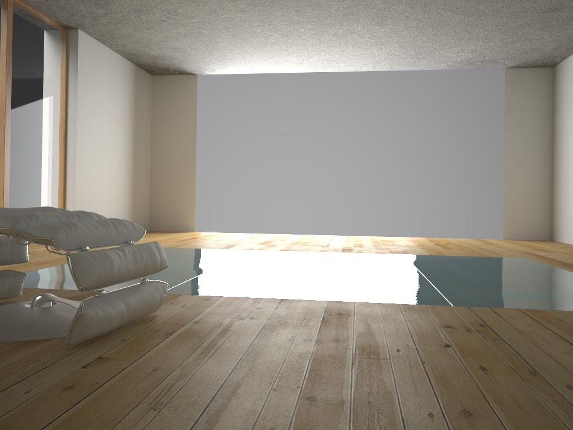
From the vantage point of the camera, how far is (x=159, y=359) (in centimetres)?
146

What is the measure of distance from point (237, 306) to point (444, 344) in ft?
3.07

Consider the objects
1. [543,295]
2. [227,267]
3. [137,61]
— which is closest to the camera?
[543,295]

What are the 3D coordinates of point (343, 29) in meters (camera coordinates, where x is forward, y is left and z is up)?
(5.64, -0.65, 1.93)

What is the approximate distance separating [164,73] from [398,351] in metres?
6.95

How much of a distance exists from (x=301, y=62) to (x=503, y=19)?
2.71 m

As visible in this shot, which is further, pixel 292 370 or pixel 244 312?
pixel 244 312

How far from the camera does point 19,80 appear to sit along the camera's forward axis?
4974 millimetres

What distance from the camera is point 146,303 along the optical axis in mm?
1875

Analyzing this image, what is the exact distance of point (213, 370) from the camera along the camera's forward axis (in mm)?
1375

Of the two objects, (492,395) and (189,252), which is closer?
(492,395)

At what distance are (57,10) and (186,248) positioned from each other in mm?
2854

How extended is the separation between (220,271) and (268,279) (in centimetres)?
48

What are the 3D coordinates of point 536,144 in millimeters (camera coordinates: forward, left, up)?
(7029, -3541, 792)

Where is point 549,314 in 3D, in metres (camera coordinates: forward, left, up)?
(2.17, -1.15, -0.50)

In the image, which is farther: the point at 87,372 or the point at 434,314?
the point at 434,314

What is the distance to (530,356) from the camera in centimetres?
155

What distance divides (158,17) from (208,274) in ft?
11.0

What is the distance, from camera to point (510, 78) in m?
7.09

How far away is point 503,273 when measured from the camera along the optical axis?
3.47m

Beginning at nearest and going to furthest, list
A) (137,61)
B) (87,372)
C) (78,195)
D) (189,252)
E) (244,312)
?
(87,372) → (244,312) → (189,252) → (78,195) → (137,61)

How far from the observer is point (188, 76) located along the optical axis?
25.4 ft

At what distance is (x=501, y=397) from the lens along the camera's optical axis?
1.22 metres
